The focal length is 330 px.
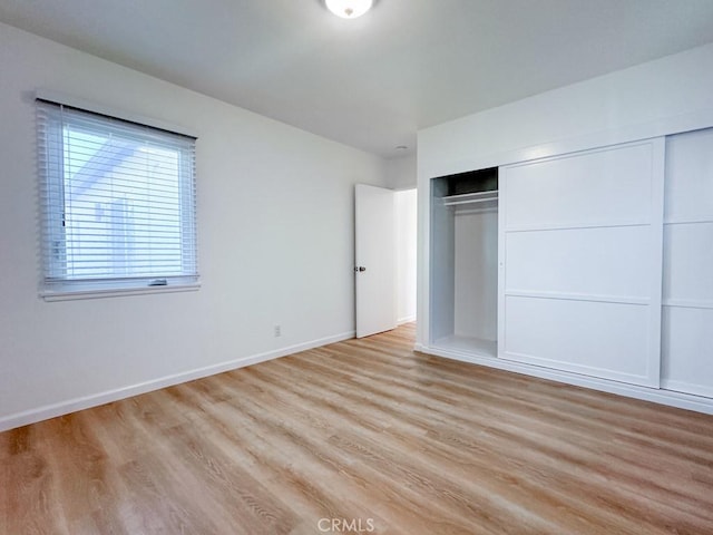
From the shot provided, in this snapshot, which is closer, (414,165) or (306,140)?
(306,140)

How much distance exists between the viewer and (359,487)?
1.64m

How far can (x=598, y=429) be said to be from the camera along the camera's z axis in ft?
7.14

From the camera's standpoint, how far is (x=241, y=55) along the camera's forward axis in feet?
8.15

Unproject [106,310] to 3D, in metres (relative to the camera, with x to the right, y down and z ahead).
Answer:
(-1.97, 0.34, 2.60)

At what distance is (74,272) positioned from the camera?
2449mm

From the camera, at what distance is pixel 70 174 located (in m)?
2.42

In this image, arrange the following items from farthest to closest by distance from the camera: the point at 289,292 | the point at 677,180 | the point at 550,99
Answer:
1. the point at 289,292
2. the point at 550,99
3. the point at 677,180

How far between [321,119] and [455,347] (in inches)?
118

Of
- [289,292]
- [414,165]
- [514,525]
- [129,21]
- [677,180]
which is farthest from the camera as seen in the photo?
[414,165]

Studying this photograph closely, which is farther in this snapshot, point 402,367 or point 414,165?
point 414,165

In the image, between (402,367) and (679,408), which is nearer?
(679,408)

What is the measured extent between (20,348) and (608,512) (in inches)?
140

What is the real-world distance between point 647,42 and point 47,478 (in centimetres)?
459

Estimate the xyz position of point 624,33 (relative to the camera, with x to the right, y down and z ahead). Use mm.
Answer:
(1814, -1581, 2236)

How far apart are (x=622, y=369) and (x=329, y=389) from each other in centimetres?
246

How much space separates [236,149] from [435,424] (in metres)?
3.09

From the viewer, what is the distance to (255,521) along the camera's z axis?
4.73ft

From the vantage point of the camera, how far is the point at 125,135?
2.68m

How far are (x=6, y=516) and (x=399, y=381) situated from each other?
2.50m

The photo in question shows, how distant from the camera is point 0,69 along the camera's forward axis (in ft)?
7.14

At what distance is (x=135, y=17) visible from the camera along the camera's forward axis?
2.09m

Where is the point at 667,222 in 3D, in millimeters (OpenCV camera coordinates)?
(2405, -349, 2551)
